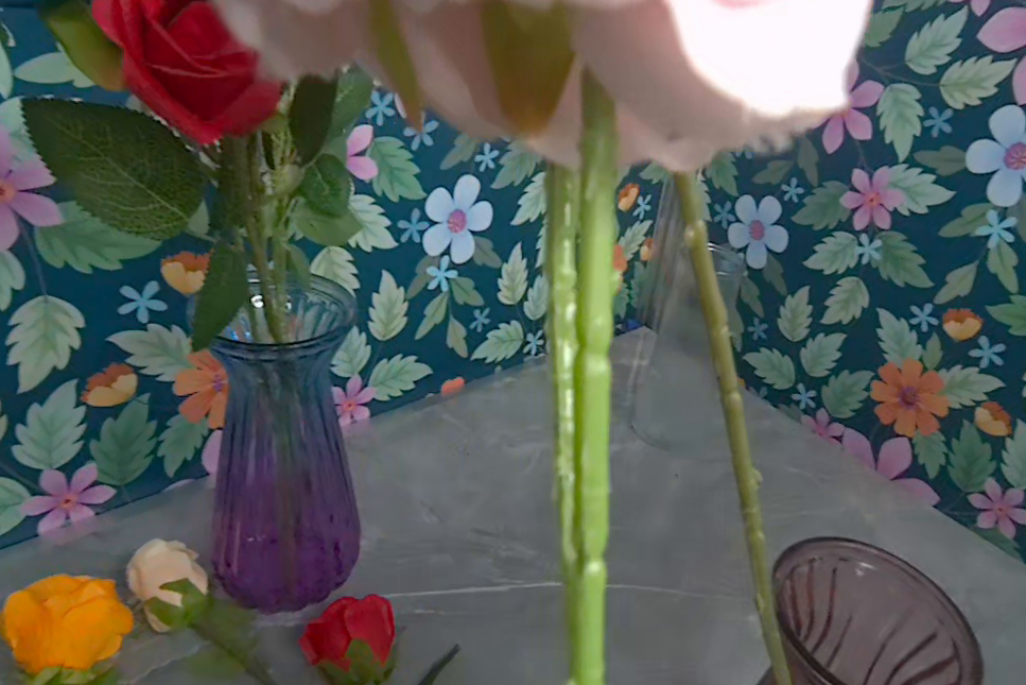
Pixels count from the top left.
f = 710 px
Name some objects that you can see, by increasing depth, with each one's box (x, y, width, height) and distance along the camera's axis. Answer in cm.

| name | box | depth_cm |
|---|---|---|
| white artificial rose | [126, 540, 82, 92] | 50.0 |
| purple glass vase | [211, 277, 150, 335] | 50.7 |

